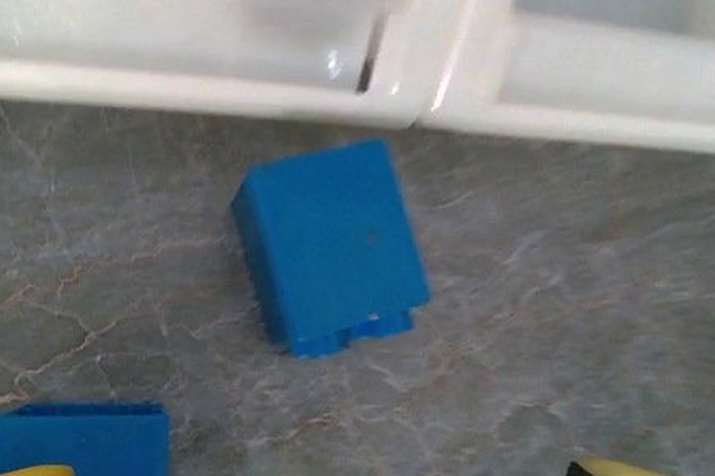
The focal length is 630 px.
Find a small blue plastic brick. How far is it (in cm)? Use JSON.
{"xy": [332, 254], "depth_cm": 13.5}
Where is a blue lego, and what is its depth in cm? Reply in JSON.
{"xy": [114, 446], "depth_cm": 11.7}
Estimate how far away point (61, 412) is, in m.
0.124
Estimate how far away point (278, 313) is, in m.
0.137
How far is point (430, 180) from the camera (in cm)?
17.8
